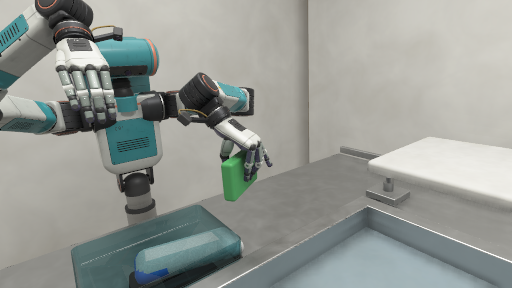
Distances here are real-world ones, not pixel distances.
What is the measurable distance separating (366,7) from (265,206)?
6.203 feet

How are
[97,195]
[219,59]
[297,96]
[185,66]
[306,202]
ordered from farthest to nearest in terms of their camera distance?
[297,96] → [219,59] → [185,66] → [97,195] → [306,202]

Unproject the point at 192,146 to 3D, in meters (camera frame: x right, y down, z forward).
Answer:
(-0.519, 0.020, 2.297)

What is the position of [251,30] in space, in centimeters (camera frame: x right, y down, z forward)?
(-3.9, -98.0, 242.8)

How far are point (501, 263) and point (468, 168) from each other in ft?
2.09

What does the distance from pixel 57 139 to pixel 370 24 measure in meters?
2.32

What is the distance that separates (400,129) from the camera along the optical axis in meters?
2.13

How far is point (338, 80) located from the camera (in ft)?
8.16

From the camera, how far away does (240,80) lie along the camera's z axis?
2.45m

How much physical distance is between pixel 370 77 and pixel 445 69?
530mm

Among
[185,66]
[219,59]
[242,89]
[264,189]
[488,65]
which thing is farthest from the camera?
[219,59]

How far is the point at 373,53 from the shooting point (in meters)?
2.18

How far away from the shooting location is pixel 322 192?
108.7 centimetres

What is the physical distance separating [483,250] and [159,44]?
205.3 cm

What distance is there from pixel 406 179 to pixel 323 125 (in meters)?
1.63

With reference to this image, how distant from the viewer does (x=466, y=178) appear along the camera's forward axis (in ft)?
3.34

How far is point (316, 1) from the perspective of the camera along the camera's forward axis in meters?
2.51

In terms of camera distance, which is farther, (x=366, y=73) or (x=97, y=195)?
(x=366, y=73)

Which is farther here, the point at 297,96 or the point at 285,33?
the point at 297,96

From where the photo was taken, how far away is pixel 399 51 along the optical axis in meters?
2.02

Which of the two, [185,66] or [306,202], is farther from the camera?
[185,66]

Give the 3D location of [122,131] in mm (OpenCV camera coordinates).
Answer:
(-487, -46, 1026)

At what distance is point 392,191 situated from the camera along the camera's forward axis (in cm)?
100.4
